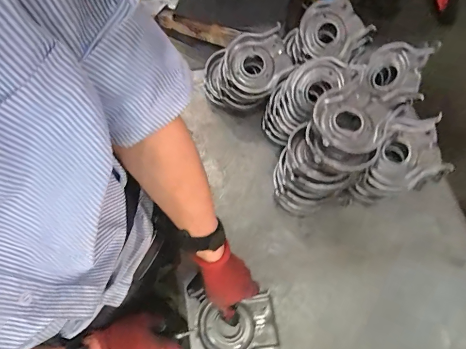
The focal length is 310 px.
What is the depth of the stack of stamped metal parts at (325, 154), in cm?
51.5
